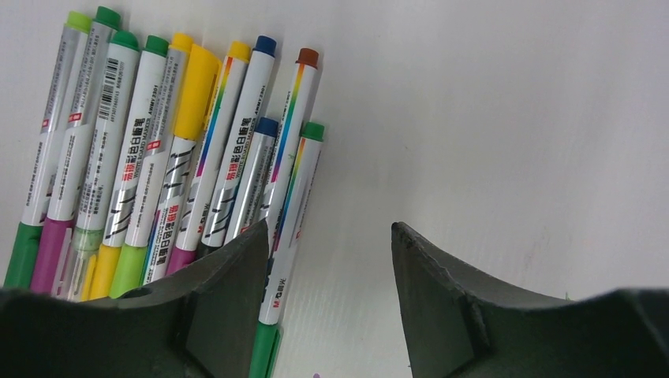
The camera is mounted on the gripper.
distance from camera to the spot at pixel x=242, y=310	10.5 cm.
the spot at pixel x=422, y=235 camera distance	17.1 cm.
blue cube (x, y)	Can't see any blue cube.
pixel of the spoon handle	No spoon handle in view.
